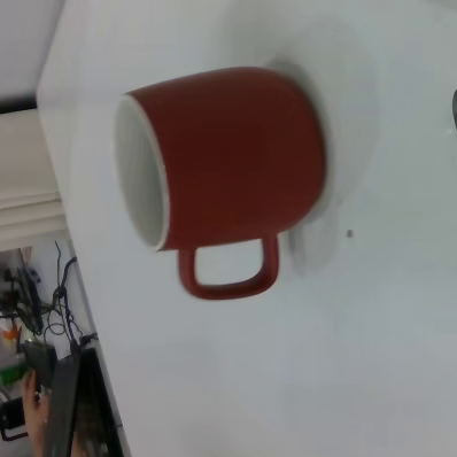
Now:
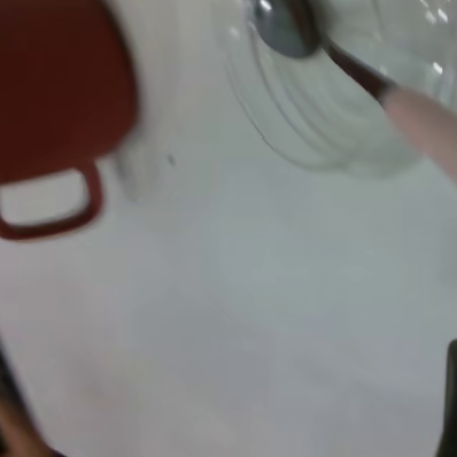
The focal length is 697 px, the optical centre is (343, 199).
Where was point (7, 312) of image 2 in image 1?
[132, 383]
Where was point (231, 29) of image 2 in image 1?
[438, 114]
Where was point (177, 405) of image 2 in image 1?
out of view
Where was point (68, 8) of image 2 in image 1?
[279, 94]
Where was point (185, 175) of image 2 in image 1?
[363, 249]
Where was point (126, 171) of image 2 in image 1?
[298, 244]
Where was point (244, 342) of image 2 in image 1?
[404, 419]
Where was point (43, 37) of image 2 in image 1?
[258, 117]
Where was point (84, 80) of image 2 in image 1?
[287, 157]
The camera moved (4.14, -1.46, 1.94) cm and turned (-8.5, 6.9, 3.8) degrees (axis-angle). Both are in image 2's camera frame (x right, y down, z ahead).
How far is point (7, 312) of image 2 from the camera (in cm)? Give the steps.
Same point in image 1: (132, 383)
Lens distortion: too large to triangulate
Estimated depth ≈ 77.1 cm
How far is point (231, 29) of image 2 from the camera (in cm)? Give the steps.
Same point in image 1: (438, 114)
Lens distortion: small
With the camera's turn undone = (438, 114) rotated by (8.5, -6.9, -3.8) degrees = (346, 4)
Parallax in x = 346 - 231 = 115 px
Pixels from centre = 346 - 343 = 3 px
Depth = (focal length · move right - pixels from centre · move ahead) / parallax = (697 · 4.14 - 3 · 1.94) / 115 = (2885.58 - 5.82) / 115 = 2879.76 / 115 = 25.0 cm
